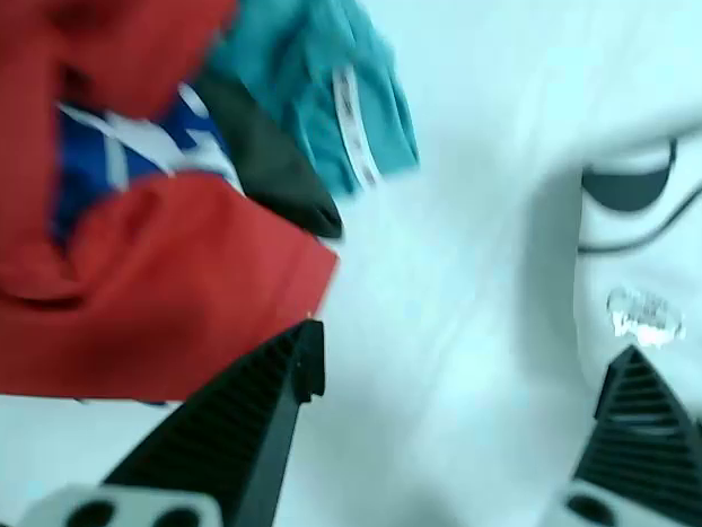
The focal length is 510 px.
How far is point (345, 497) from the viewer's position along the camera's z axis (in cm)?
27.4

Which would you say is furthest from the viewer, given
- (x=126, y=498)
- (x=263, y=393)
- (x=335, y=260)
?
(x=335, y=260)

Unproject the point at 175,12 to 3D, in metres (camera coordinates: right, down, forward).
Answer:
(-0.056, -0.080, 0.163)

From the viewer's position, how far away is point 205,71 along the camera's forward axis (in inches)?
8.13

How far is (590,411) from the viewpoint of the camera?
26.1cm

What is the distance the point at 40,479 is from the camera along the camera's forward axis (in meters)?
0.28

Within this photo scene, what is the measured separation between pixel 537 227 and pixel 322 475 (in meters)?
0.17

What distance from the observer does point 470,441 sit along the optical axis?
266mm

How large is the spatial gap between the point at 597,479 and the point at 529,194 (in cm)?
17.3

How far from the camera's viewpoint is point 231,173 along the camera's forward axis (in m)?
0.19

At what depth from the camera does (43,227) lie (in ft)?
0.45

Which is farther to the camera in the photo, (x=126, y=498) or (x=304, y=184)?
(x=304, y=184)

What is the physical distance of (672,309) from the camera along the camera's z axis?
24.0 centimetres

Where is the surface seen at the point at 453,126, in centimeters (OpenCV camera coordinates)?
(4.6, -6.2, 23.3)

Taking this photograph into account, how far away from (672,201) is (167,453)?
0.23 meters

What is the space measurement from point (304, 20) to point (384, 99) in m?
0.04

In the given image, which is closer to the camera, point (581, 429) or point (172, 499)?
point (172, 499)

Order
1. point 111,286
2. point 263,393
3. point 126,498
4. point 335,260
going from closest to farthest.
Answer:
point 126,498
point 263,393
point 111,286
point 335,260

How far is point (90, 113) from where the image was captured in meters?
0.17

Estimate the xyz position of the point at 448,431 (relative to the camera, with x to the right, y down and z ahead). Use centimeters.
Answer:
(5.0, 8.5, 26.4)

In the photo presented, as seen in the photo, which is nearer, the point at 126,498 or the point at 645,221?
the point at 126,498

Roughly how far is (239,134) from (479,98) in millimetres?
107

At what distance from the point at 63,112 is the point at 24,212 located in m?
0.05
